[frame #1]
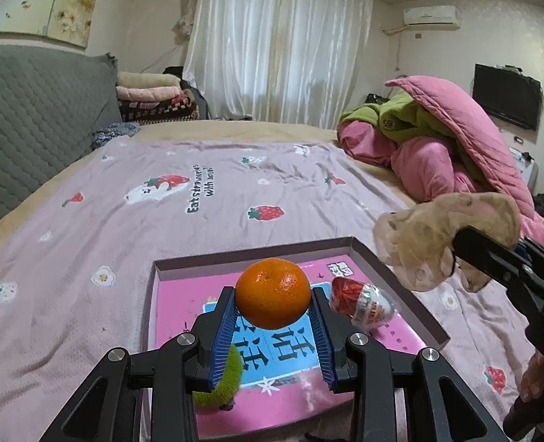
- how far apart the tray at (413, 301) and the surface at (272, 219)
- around 29.1 cm
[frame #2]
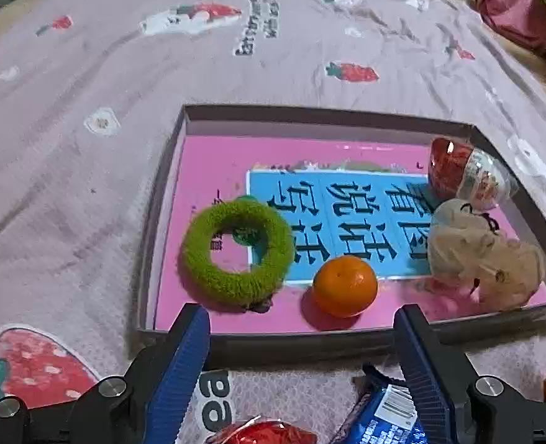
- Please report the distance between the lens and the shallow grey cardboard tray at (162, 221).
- around 25.6 cm
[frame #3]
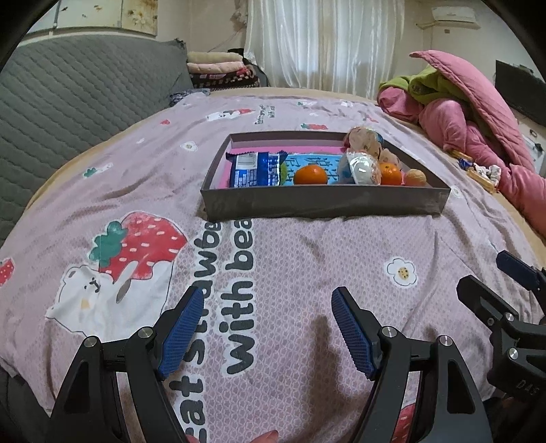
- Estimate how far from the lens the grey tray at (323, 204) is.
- around 20.0 cm
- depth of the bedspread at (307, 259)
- around 17.0 cm
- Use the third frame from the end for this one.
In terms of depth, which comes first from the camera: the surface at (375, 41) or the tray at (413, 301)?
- the tray at (413, 301)
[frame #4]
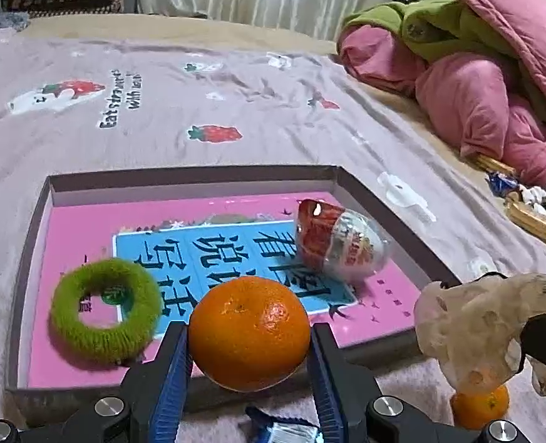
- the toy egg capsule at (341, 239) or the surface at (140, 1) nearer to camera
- the toy egg capsule at (341, 239)
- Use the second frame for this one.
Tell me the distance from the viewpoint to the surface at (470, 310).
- around 23.4 cm
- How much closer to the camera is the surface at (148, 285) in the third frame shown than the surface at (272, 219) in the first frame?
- 31.8 cm
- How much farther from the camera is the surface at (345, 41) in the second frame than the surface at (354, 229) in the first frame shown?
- 8.7 cm
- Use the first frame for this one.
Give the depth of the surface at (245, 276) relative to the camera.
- around 11.3 cm
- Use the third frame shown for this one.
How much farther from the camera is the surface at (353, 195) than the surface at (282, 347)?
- around 7.8 cm
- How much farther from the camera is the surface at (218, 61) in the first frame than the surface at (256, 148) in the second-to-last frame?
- 178.3 cm
